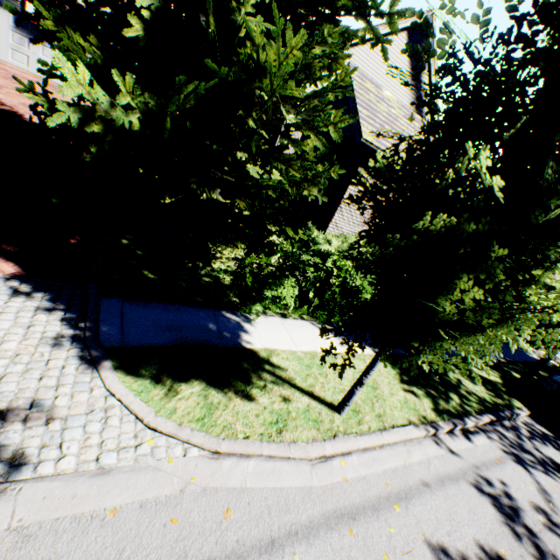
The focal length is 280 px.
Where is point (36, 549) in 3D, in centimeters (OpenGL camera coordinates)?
(-197, -218, -226)

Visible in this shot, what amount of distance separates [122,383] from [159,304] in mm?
1983

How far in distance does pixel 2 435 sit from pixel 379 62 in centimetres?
2023

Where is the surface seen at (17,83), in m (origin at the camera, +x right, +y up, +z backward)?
(-12.44, 9.29, -13.24)

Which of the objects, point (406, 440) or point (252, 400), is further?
point (406, 440)

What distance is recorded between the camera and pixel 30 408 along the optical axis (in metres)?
3.07

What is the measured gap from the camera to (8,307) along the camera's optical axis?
13.4ft

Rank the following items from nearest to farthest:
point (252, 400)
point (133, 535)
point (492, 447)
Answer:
point (133, 535)
point (252, 400)
point (492, 447)

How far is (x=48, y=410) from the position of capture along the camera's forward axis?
3.12m

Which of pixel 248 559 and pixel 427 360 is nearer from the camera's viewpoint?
pixel 248 559

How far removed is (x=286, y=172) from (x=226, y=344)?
3348mm

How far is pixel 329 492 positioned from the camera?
12.2 ft

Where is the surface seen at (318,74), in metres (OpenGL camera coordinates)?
(0.77, 4.17, -5.69)

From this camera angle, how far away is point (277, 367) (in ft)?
17.3

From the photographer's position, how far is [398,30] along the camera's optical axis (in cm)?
510

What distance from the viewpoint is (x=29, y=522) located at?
2369 millimetres

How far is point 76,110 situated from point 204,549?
5.21 m

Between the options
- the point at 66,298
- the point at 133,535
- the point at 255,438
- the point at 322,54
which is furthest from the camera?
the point at 322,54

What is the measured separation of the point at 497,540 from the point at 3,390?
6.87 meters

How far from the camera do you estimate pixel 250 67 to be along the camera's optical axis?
4.40m

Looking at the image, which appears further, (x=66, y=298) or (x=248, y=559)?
(x=66, y=298)

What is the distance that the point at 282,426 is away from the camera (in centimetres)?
415

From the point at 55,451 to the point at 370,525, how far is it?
377 centimetres
